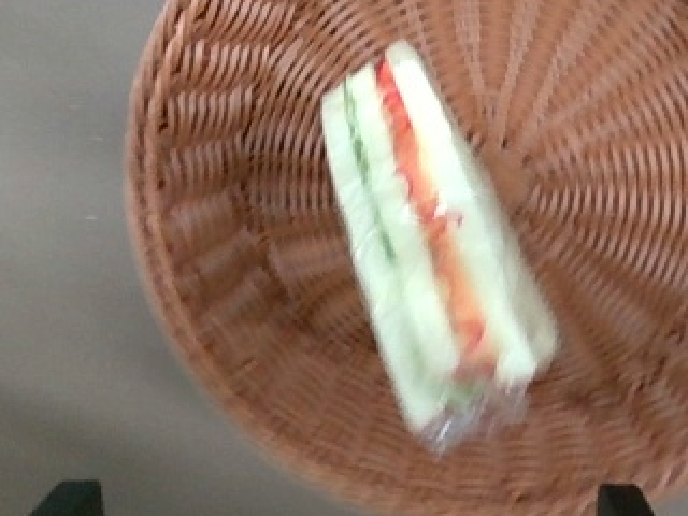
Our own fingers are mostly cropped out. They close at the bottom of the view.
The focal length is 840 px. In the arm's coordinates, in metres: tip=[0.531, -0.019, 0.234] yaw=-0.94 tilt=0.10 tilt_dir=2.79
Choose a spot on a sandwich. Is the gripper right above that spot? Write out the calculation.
Sandwich: at (433, 239)
Where the gripper would land: (411, 303)
Gap right in the image ≈ 0.006 m
Gap up in the image ≈ 0.019 m
Image right, in the arm's axes = (cos(yaw), sin(yaw)) = (cos(-0.94), sin(-0.94)) = (0.590, -0.808)
Image up, in the arm's axes = (-sin(yaw), cos(yaw)) = (0.808, 0.590)
Move = gap right × image right + gap up × image up = 0.006 × (0.590, -0.808) + 0.019 × (0.808, 0.590) = (0.019, 0.006) m
Goal = tip + move = (0.531, -0.019) + (0.019, 0.006) = (0.550, -0.013) m
Distance to move = √(0.019² + 0.006²) = 0.01992 m
Lined up (within 0.02 m)? 0.01992 < 0.02, so yes
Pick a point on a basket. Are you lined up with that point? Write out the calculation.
Basket: at (671, 130)
Where the gripper would land: (411, 303)
Gap right in the image ≈ 0.103 m
Gap up in the image ≈ 0.049 m
Image right, in the arm's axes = (cos(yaw), sin(yaw)) = (cos(-0.94), sin(-0.94)) = (0.590, -0.808)
Image up, in the arm's axes = (-sin(yaw), cos(yaw)) = (0.808, 0.590)
Move = gap right × image right + gap up × image up = 0.103 × (0.590, -0.808) + 0.049 × (0.808, 0.590) = (0.100, -0.054) m
Goal = tip + move = (0.531, -0.019) + (0.100, -0.054) = (0.631, -0.073) m
Distance to move = √(0.100² + (-0.054)²) = 0.114 m
Lined up (within 0.02 m)? 0.114 ≥ 0.02, so no
